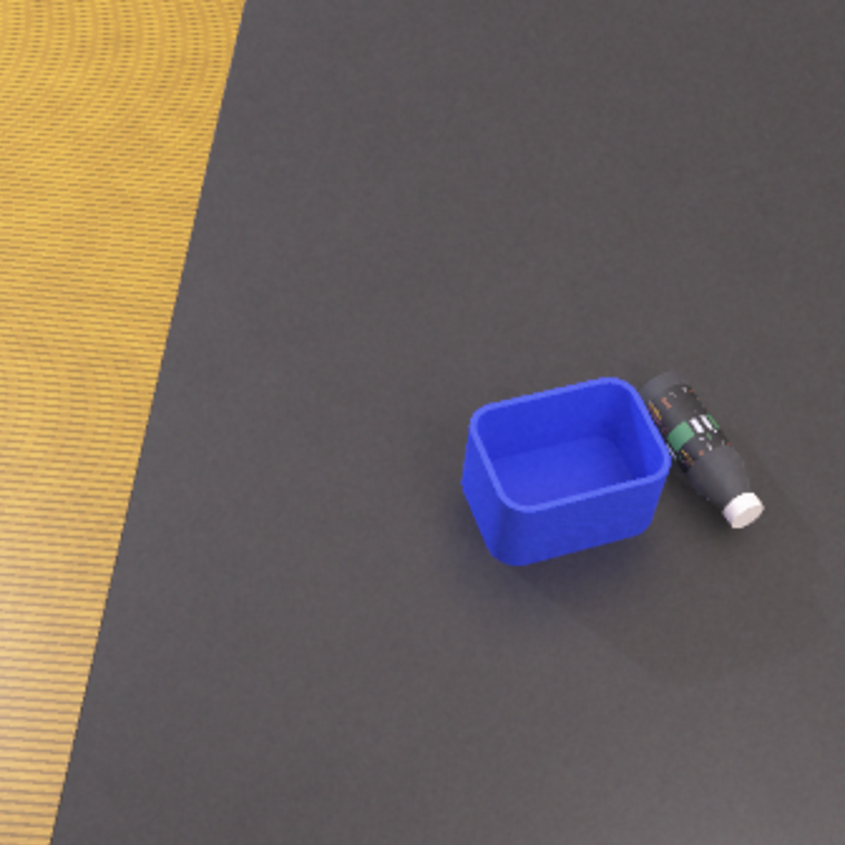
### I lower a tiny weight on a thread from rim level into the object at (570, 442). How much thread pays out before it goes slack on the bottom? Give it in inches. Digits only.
2.9

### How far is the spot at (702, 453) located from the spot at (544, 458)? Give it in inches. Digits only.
5.2

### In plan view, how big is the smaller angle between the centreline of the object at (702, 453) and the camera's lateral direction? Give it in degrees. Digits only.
65

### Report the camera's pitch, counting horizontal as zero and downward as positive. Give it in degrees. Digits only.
53

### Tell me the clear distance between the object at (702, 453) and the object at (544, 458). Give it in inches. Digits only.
1.1

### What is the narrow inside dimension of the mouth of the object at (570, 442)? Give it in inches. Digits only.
3.7

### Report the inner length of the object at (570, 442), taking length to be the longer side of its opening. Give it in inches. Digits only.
5.3

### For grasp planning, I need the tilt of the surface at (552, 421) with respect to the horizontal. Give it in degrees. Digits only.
90

